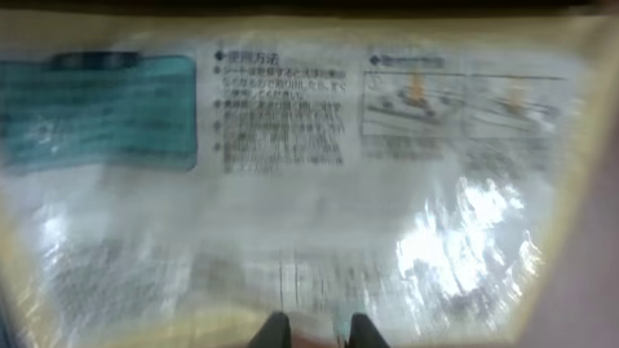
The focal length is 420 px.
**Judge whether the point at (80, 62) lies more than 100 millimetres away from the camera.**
yes

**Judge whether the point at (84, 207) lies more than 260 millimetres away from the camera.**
no

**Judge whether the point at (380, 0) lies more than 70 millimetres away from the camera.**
yes

